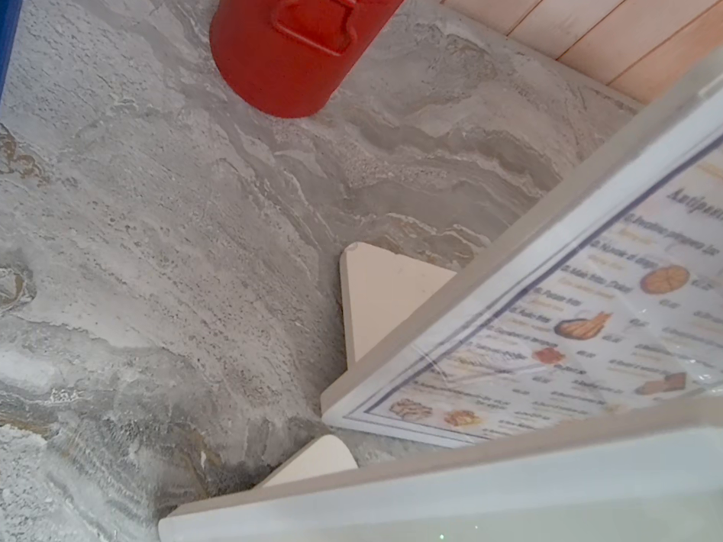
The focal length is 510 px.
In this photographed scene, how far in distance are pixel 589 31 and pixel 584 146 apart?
113mm

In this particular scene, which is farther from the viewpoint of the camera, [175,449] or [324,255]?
[324,255]

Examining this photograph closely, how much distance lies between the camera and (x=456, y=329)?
21.6 centimetres

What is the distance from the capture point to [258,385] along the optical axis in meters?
0.27

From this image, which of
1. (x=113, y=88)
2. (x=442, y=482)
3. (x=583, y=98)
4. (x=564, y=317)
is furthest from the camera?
(x=583, y=98)

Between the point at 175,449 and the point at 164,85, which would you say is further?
the point at 164,85

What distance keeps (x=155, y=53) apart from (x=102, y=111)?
2.03 inches

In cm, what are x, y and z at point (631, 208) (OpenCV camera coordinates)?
(7.9, -1.7, 17.7)

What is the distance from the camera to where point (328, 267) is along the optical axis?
312 millimetres

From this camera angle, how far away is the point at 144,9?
0.29 meters

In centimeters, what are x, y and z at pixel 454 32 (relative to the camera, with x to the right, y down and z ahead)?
(7.0, -18.2, 44.7)

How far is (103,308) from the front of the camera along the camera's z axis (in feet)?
0.76

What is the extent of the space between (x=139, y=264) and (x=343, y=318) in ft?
0.40

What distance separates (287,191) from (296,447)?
0.14 metres

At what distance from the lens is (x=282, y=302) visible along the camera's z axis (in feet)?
0.94

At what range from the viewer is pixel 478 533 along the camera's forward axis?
121mm

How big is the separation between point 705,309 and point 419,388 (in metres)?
0.11

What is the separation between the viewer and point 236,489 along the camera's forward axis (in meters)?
0.24

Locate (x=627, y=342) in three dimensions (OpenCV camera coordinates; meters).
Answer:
(0.106, 0.028, 0.239)

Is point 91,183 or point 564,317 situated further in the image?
point 91,183

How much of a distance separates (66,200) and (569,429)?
9.28 inches

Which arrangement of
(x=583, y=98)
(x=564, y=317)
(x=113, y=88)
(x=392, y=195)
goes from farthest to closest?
(x=583, y=98) → (x=392, y=195) → (x=113, y=88) → (x=564, y=317)

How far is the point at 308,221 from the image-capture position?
1.031ft
